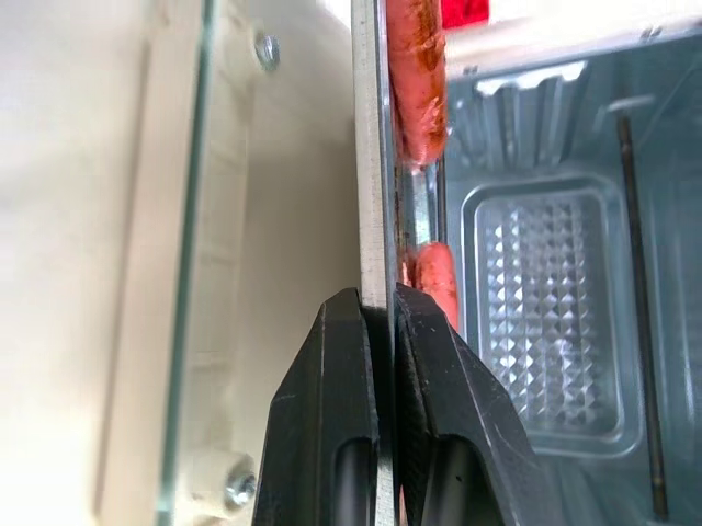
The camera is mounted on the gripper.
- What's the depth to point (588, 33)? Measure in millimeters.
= 212
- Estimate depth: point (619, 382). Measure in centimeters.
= 26.5
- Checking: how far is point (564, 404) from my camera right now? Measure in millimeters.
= 280
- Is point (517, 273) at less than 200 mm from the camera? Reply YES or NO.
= NO
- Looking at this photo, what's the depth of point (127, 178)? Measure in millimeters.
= 146
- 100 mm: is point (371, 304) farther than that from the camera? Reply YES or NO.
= NO
